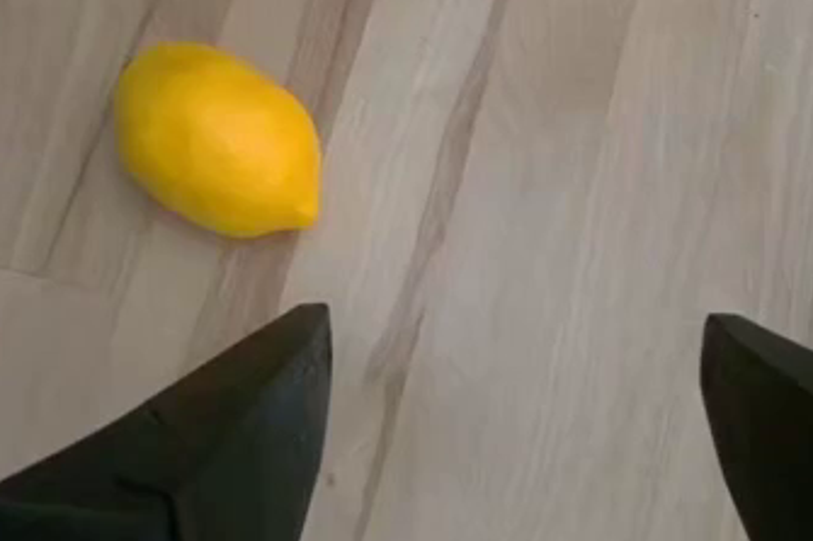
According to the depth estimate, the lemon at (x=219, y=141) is 21.9 centimeters from the camera.
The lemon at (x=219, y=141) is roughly 6.4 centimeters across.
